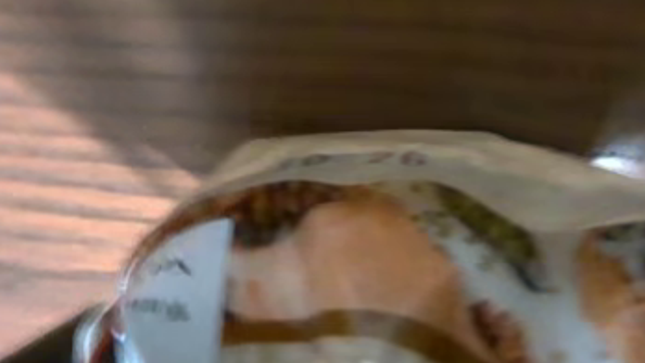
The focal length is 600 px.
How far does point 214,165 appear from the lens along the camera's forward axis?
111 mm

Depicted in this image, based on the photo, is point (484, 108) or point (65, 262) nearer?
point (484, 108)

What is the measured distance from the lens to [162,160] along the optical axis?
11.3 centimetres

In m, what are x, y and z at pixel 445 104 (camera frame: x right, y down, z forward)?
(0.020, -0.012, 0.093)

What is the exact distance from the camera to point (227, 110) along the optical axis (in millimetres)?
103

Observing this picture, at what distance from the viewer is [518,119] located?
9.3 centimetres

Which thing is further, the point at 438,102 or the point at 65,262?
the point at 65,262

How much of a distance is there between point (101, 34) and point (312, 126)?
38 millimetres

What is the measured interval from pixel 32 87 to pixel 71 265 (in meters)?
0.045

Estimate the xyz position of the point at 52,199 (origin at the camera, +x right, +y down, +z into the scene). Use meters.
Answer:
(-0.054, 0.003, 0.126)

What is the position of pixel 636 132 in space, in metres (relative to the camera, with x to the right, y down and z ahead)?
(0.049, -0.008, 0.090)

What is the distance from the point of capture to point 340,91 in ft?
0.315

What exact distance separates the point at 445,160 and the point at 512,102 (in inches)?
0.54

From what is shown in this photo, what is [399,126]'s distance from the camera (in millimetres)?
98

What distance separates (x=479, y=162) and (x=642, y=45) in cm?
2.9

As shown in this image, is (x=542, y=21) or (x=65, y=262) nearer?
(x=542, y=21)

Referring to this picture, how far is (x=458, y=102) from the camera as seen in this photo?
93mm

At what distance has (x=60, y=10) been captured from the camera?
0.323ft

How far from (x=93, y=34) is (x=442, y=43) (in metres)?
0.057

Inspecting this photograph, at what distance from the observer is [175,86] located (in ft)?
0.335

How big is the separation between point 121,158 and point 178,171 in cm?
1.1
